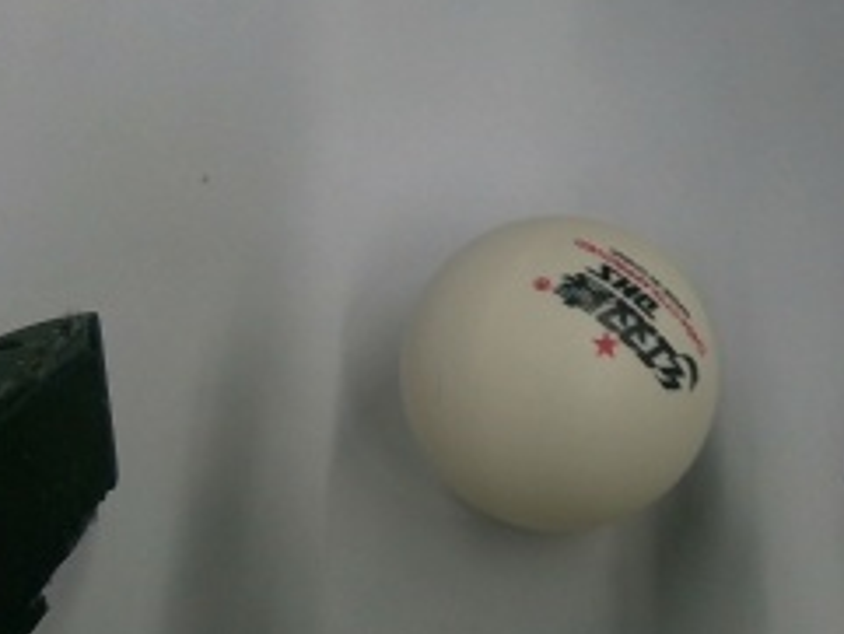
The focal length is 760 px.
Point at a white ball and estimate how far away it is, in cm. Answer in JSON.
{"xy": [558, 348], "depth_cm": 8.3}
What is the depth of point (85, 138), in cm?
13.9
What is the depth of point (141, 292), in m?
0.129
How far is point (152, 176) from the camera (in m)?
0.136
